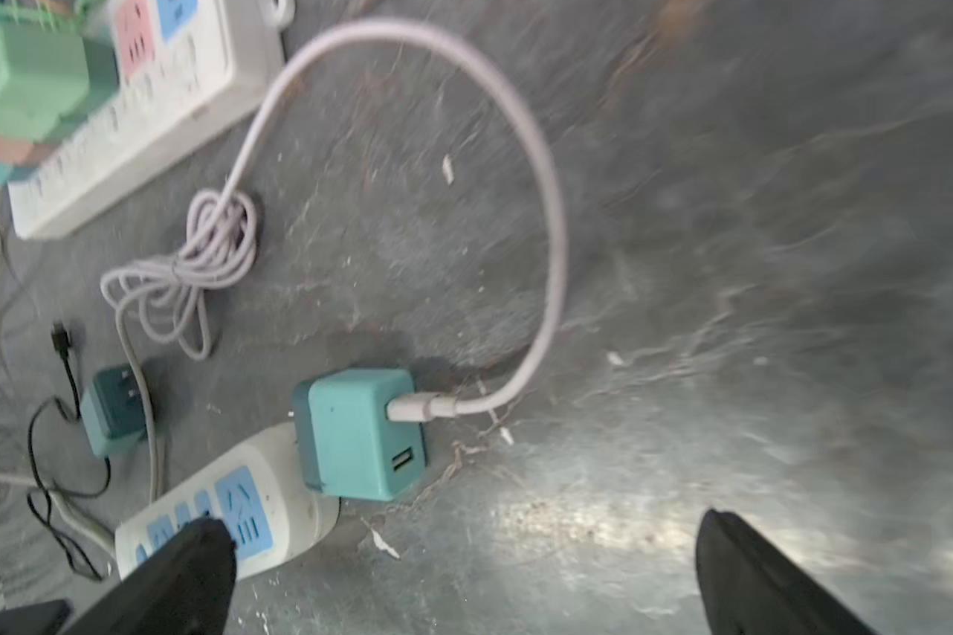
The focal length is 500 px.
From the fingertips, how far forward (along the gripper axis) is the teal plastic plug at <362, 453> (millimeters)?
About 69 millimeters.

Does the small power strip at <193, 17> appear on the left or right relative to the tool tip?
My answer: left.

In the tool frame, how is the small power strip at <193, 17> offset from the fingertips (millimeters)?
Move 112 millimeters to the left, 76 millimeters up and 172 millimeters forward.

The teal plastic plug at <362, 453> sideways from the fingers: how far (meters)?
0.034 meters to the left, approximately.

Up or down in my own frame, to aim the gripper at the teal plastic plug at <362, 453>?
In the end effector's frame, pointing straight at the teal plastic plug at <362, 453> requires the gripper to move down.

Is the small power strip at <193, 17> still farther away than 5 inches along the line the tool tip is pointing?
Yes.

